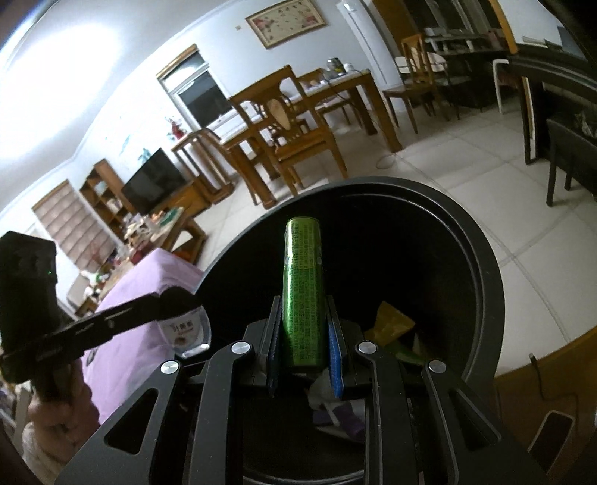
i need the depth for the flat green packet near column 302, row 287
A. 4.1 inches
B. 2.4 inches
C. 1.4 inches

A

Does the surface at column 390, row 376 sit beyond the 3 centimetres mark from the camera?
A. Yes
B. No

A

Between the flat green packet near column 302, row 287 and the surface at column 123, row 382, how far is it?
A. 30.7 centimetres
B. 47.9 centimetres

A

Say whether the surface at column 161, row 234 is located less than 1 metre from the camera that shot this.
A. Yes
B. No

B

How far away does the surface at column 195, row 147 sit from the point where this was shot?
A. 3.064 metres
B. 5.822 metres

A

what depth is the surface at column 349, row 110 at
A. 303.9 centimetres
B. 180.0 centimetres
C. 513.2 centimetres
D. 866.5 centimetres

A

